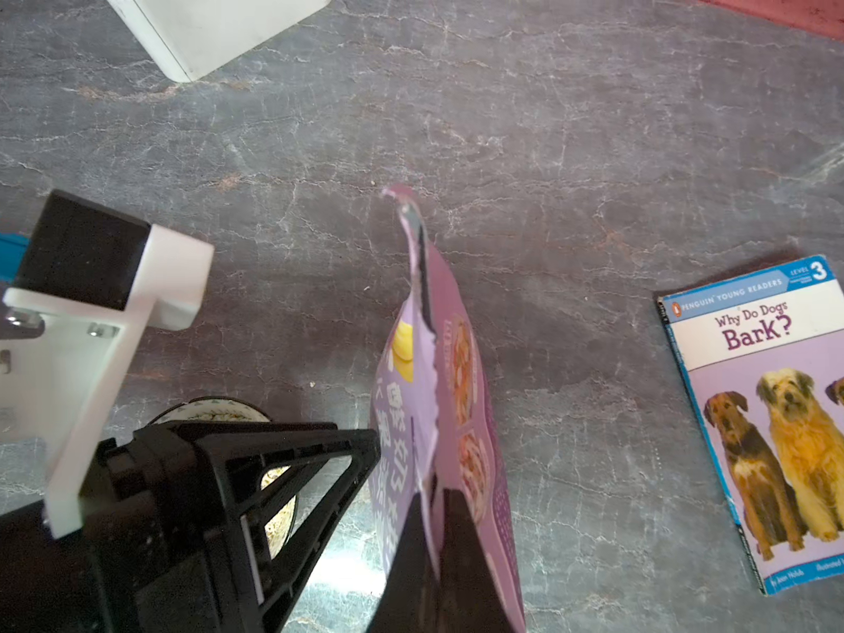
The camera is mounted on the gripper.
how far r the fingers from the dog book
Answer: roughly 384 mm
